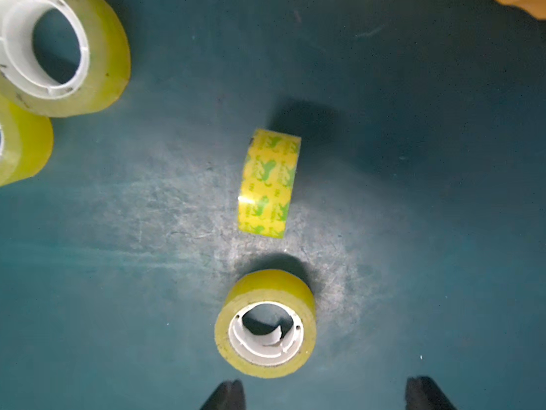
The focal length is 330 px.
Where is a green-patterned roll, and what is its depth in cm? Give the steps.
Location: (268, 181)
Endpoints: (242, 179), (292, 188)
Size in pixels = √((292 - 242)² + (188 - 179)²) = 51 px
Actual size ≈ 1.9 cm
Distance from the camera = focal length × actual size / size in pixels = 330 × 1.9 / 51 = 12.3 cm
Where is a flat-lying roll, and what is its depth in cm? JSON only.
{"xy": [266, 331], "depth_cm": 17.8}
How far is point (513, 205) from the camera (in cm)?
16.6
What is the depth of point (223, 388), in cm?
8.6
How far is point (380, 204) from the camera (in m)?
0.162
